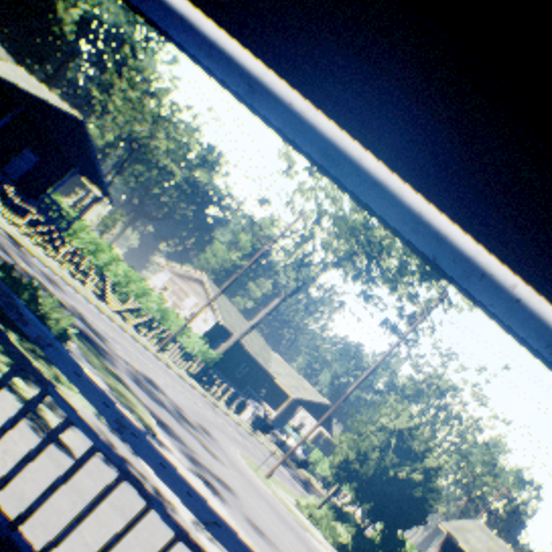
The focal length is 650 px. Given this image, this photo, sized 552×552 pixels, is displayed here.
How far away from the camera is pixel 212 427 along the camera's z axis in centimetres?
2903

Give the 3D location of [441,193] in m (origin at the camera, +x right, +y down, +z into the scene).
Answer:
(1.09, -0.53, 4.18)

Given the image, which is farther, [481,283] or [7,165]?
[7,165]

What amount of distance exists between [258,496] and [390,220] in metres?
19.9

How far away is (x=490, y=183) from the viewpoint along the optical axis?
3.58m

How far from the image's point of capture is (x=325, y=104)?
15.4 feet

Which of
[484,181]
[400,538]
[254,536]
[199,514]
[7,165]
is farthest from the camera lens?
[7,165]

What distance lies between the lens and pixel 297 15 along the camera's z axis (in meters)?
4.07

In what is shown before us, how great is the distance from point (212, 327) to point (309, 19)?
2264 inches

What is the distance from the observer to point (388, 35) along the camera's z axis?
339 cm

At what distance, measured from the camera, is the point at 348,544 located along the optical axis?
2706 cm

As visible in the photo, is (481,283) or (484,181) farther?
(481,283)

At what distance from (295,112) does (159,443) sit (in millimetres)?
12849

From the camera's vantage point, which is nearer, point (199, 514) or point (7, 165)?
point (199, 514)

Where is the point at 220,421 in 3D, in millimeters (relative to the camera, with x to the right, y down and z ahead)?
(-2803, 7785, 34790)

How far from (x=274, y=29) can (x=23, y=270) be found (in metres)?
20.5

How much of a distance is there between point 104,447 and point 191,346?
133 feet

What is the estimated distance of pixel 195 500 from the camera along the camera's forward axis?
395 cm

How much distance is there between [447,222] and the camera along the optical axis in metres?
4.38

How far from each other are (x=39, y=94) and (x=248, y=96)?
3985cm

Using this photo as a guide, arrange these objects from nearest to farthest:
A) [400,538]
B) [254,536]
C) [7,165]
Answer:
[254,536]
[400,538]
[7,165]

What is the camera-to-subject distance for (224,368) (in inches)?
2534

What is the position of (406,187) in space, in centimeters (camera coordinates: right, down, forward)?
(93, -61, 453)
